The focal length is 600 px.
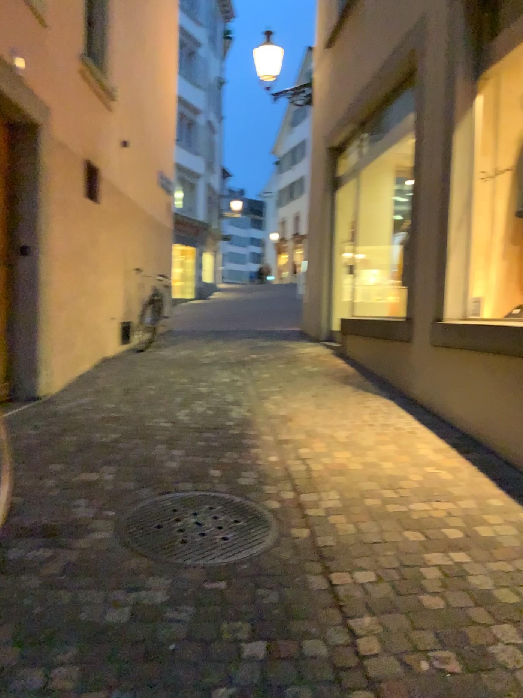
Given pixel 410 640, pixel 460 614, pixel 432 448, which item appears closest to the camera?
pixel 410 640

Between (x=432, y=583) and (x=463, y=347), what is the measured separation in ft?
6.54

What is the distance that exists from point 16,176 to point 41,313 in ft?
3.35

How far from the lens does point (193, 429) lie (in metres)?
4.07

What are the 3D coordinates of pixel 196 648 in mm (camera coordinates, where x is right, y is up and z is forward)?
(-198, -907, 1828)

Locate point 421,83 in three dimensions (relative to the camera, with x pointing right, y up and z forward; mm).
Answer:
(1175, 1952, 4401)

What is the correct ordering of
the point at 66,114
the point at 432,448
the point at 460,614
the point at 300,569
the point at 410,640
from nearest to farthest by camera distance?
the point at 410,640 < the point at 460,614 < the point at 300,569 < the point at 432,448 < the point at 66,114

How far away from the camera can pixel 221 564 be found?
92.9 inches

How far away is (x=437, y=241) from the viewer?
4.46m

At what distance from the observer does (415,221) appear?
455cm

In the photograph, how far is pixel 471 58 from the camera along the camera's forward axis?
14.2 ft

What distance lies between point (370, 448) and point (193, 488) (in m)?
1.23

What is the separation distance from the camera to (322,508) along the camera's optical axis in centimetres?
293

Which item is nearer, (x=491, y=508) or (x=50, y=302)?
(x=491, y=508)

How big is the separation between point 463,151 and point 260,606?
3.60m

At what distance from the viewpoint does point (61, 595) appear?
2.06m

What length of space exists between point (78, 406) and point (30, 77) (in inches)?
94.1

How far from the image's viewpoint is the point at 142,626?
6.29ft

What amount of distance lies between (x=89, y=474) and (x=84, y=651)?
143cm

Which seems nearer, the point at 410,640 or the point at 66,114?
the point at 410,640

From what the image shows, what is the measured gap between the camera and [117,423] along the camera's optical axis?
4058 millimetres

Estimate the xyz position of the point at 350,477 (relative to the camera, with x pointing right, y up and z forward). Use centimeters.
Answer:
(49, -71, 332)
